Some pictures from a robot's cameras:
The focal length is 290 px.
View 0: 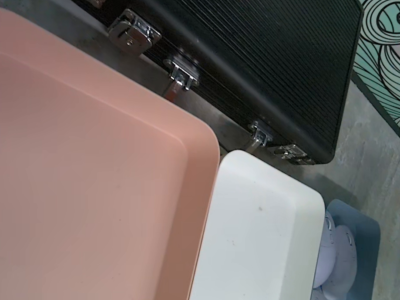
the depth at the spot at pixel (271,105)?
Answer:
~28.0 cm
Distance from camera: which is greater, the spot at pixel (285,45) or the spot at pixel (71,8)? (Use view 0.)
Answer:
the spot at pixel (285,45)
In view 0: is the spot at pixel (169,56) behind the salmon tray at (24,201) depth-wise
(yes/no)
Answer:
yes
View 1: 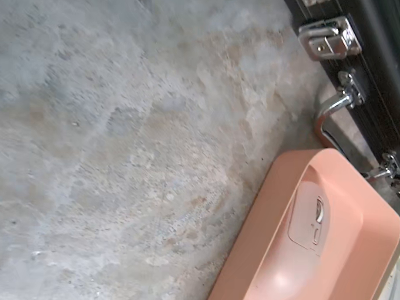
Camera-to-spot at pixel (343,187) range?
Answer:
~26.8 cm
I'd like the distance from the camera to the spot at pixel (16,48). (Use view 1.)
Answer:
~15.8 cm
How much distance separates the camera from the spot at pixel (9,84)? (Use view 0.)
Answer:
~22.2 cm
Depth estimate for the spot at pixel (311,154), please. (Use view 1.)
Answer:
~21.1 cm
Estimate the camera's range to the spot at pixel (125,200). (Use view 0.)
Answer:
~25.6 cm
